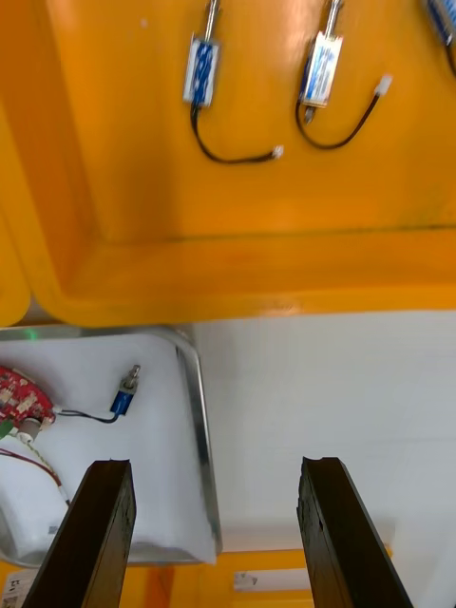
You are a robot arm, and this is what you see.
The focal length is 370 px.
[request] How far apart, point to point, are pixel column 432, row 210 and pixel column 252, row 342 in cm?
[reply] 15.7
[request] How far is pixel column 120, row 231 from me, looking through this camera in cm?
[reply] 24.4
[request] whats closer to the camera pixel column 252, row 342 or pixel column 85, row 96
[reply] pixel column 85, row 96
